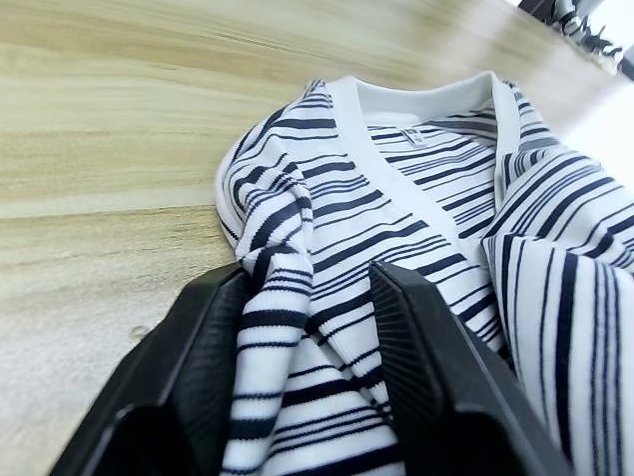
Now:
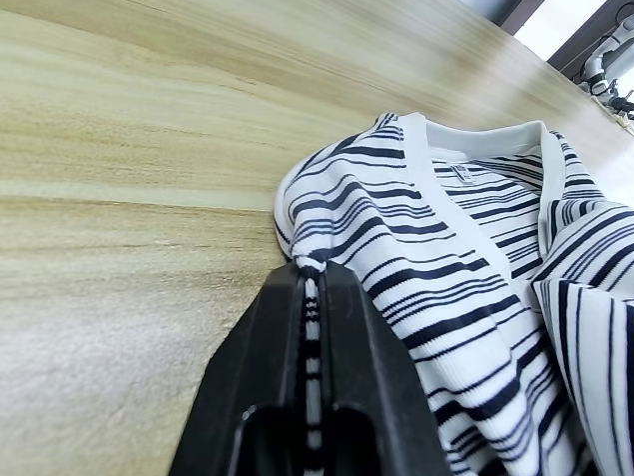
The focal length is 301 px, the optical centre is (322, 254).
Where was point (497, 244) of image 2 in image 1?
[447, 206]
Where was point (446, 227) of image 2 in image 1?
[381, 195]
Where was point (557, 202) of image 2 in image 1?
[510, 155]
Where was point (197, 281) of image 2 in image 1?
[103, 291]
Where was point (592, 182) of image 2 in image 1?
[547, 129]
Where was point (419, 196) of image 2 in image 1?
[353, 166]
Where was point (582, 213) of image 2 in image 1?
[533, 163]
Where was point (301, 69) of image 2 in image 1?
[230, 46]
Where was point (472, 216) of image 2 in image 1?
[419, 181]
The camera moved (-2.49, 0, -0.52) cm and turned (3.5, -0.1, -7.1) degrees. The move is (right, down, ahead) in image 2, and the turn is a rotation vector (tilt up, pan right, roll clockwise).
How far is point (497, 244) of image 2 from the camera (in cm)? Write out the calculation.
Same point in image 1: (447, 206)
Lens distortion: small
Corrected for the turn = (447, 206) rotated by (-3.5, 0.1, 7.1) degrees = (451, 240)
Shift in x = 451 - 497 = -46 px
Pixels from centre = 451 - 322 = 129 px
Depth = (focal length × move right - pixels from centre × move ahead) / shift = (301 × (-2.49) - 129 × (-0.52)) / (-46) = (-749.49 - (-67.08)) / (-46) = -682.41 / (-46) = 14.8 cm
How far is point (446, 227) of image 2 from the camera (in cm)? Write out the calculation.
Same point in image 1: (381, 195)
Lens distortion: small
Corrected for the turn = (381, 195) rotated by (-3.5, 0.1, 7.1) degrees = (387, 221)
Shift in x = 387 - 446 = -59 px
Pixels from centre = 387 - 322 = 65 px
Depth = (focal length × move right - pixels from centre × move ahead) / shift = (301 × (-2.49) - 65 × (-0.52)) / (-59) = (-749.49 - (-33.8)) / (-59) = -715.69 / (-59) = 12.1 cm
